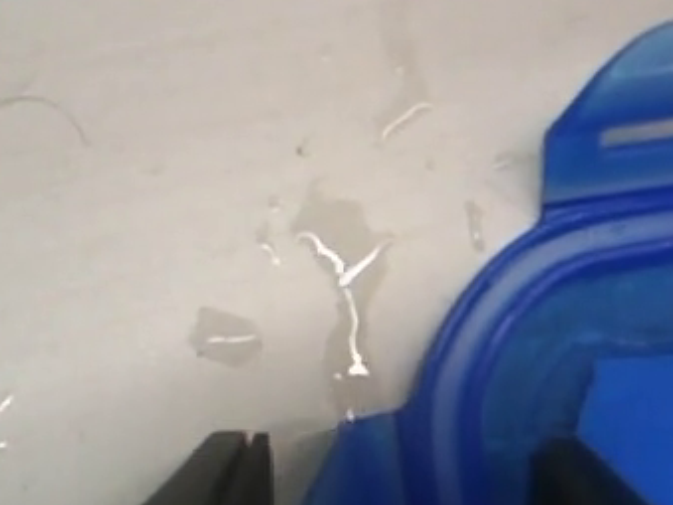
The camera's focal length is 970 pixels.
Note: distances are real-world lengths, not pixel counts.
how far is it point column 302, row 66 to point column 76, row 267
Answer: 4.4 cm.
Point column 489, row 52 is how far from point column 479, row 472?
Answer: 6.2 cm.
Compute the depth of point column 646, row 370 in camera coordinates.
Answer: 13.6 cm.
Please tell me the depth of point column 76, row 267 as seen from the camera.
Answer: 14.3 cm.
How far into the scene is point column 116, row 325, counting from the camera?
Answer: 14.2 cm.
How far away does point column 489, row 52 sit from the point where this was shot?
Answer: 14.6 cm.
